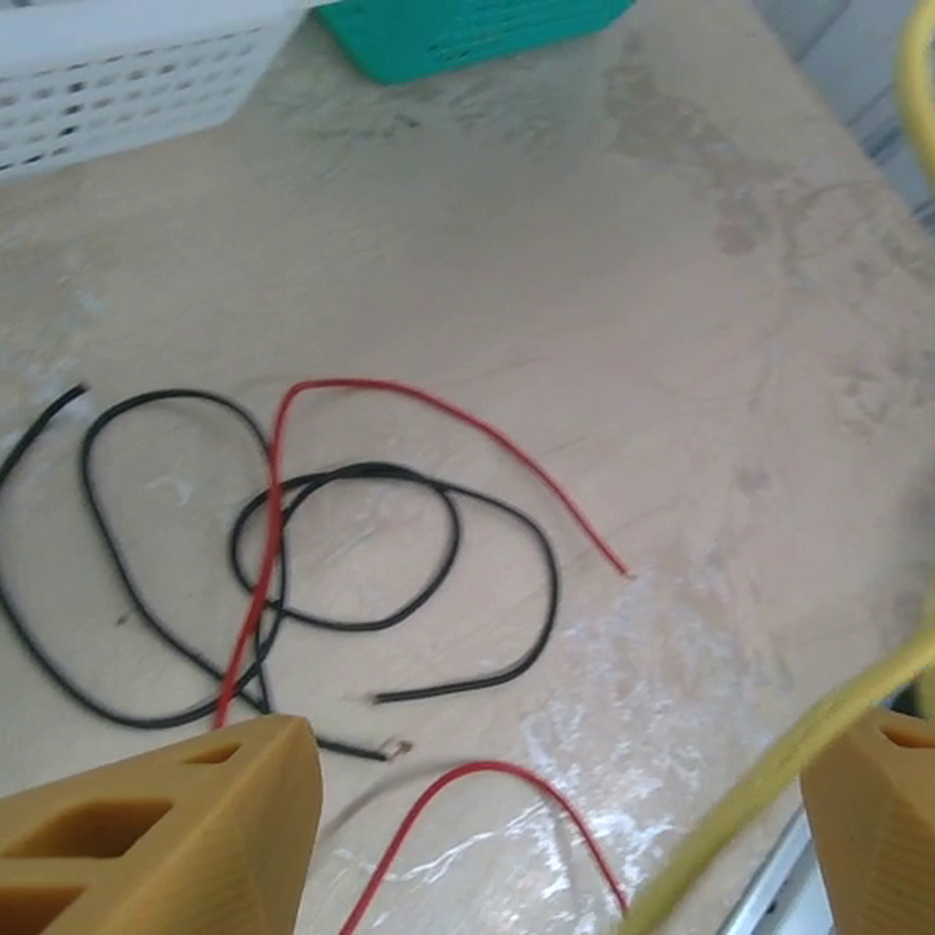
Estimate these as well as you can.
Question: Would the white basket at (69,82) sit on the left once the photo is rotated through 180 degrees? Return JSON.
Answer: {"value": "no"}

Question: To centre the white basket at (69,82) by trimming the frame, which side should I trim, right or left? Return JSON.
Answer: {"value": "right"}

